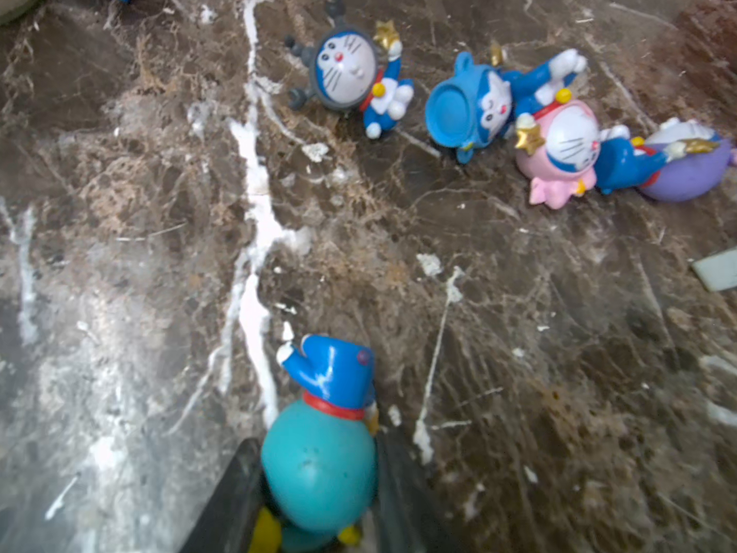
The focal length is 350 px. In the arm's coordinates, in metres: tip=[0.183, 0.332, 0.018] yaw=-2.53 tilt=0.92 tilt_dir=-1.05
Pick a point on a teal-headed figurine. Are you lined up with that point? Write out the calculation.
Teal-headed figurine: at (320, 463)
Where the gripper would land if lowered vertically: (322, 453)
Error right in the image ≈ -0.002 m
Error up in the image ≈ -0.001 m
Image right, in the arm's axes = (cos(yaw), sin(yaw)) = (cos(-2.53), sin(-2.53)) = (-0.819, -0.574)
Image up, in the arm's axes = (-sin(yaw), cos(yaw)) = (0.574, -0.819)
Move = error right × image right + error up × image up = -0.002 × (-0.819, -0.574) + (-0.001) × (0.574, -0.819) = (0.001, 0.002) m
New position = tip + move = (0.183, 0.332) + (0.001, 0.002) = (0.184, 0.334) m
Distance to move = √(0.001² + 0.002²) = 0.002 m
Lined up (within 0.02 m)? 0.002 < 0.02, so yes
